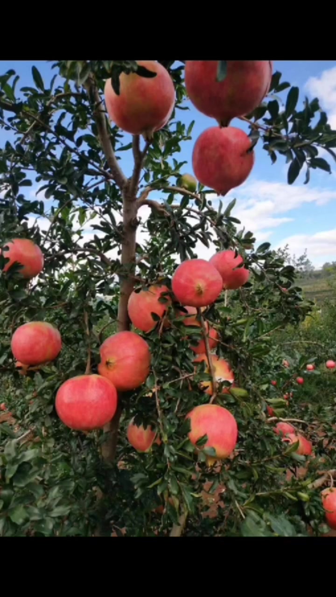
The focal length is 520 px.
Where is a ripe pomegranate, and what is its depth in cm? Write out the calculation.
Pixel: (229, 89)
Endpoints: (186, 91), (269, 83)
Apparent span = sqrt((269 - 186)**2 + (91 - 83)**2) = 83 px
Real span ~ 9.9 cm
Distance from the camera = focal length * real span / apparent span = 520 * 9.9 / 83 = 62.0 cm
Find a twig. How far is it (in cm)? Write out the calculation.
Pixel: (104, 134)
Endpoints: (87, 78), (121, 190)
Apparent span = sqrt((121 - 87)**2 + (190 - 78)**2) = 117 px
Real span ~ 20.3 cm
Distance from the camera = focal length * real span / apparent span = 520 * 20.3 / 117 = 90.2 cm
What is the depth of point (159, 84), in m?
0.691
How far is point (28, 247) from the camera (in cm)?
93.8
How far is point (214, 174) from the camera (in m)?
0.715
